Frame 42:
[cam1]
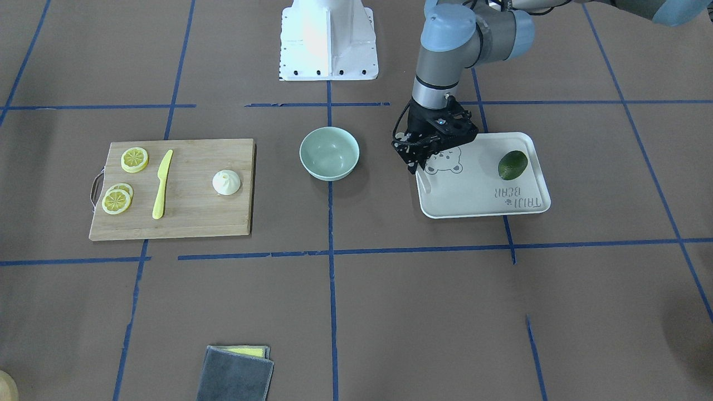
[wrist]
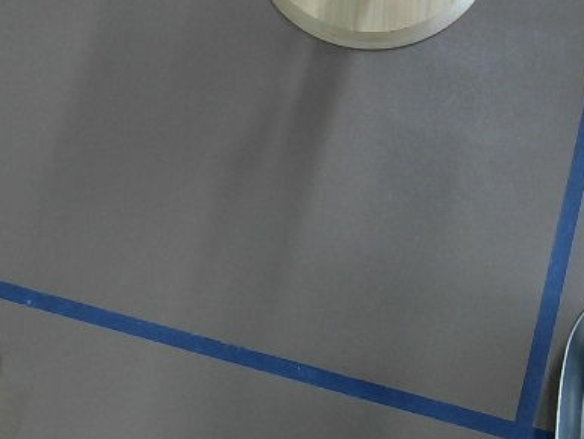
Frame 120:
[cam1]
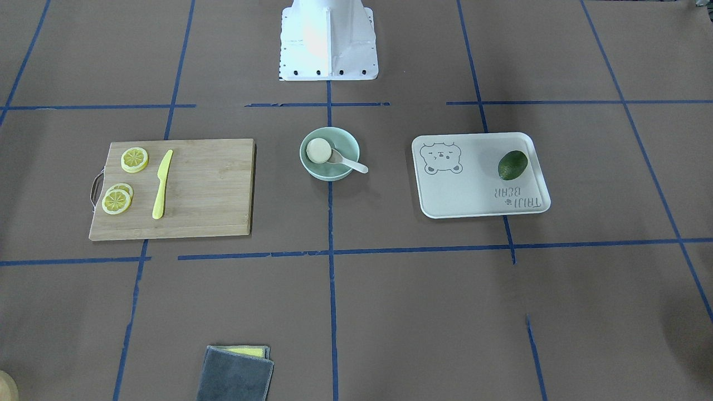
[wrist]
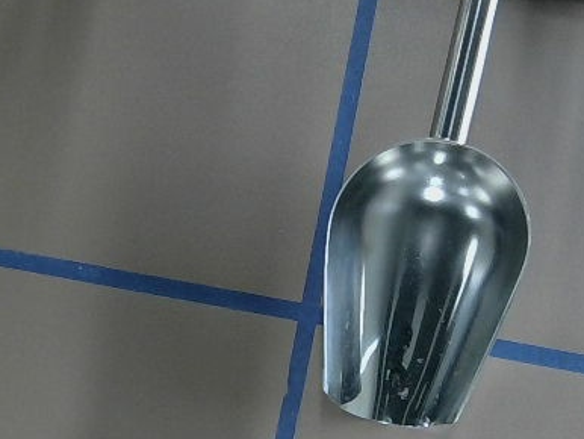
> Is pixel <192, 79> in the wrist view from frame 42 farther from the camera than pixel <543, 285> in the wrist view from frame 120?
yes
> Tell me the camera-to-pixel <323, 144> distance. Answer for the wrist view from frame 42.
~423mm
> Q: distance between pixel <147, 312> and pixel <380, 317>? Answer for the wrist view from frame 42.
~133mm
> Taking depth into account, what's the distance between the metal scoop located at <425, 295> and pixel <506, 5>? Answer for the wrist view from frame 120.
~168mm
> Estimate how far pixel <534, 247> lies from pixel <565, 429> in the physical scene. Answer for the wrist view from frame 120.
~97mm
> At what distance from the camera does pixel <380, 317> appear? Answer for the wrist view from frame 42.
~389mm
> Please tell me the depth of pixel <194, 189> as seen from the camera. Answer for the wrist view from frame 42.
~422mm
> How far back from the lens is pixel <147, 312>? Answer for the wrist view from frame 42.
~403mm
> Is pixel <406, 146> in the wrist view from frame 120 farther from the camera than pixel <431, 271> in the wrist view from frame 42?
no
